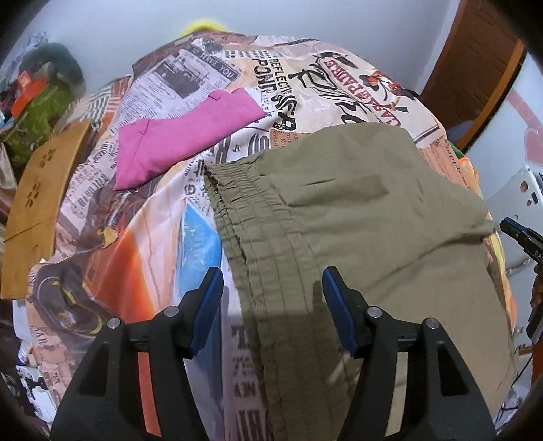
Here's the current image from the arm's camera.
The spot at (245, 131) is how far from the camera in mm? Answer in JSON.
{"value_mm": 247}
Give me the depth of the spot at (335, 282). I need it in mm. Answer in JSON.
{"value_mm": 96}
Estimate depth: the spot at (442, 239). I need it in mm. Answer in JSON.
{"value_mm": 168}
